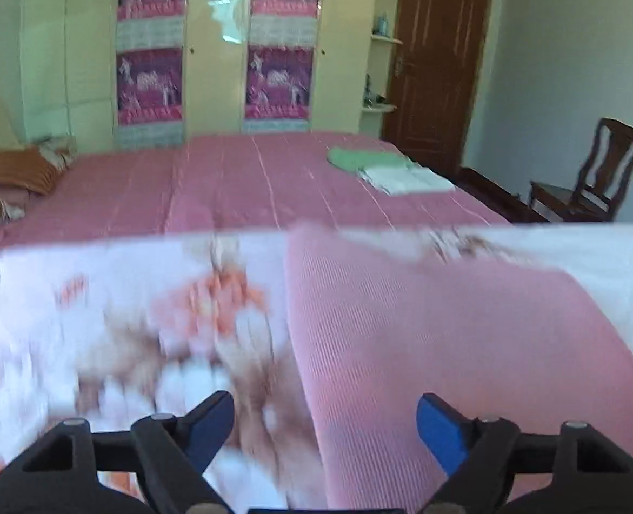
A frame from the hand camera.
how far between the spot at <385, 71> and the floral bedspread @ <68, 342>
290 centimetres
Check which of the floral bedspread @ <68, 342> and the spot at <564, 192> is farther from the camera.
the spot at <564, 192>
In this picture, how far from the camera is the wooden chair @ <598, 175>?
199 centimetres
